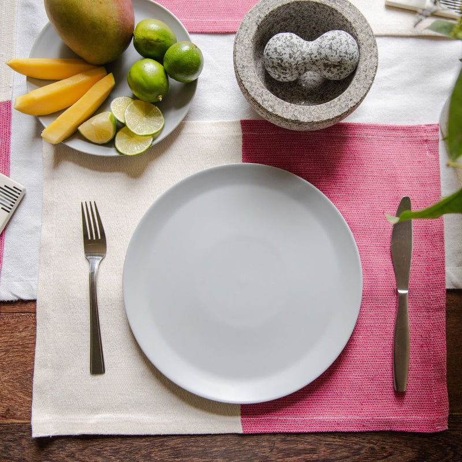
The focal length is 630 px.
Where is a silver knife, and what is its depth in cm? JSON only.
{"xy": [403, 289], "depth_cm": 70.5}
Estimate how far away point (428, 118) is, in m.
0.73
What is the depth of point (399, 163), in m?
0.72
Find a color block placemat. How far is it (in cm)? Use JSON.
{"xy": [364, 204], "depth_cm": 71.5}
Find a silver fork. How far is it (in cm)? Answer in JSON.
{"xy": [94, 260], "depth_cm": 70.9}
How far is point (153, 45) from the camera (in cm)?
67.3
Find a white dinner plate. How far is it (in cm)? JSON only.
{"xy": [242, 283], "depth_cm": 70.2}
